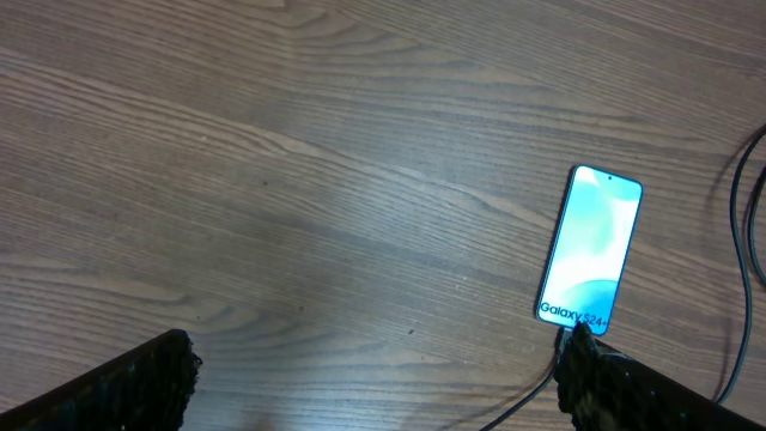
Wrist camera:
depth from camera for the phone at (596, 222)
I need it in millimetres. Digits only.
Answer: 380
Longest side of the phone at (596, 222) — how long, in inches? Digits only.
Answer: 6.2
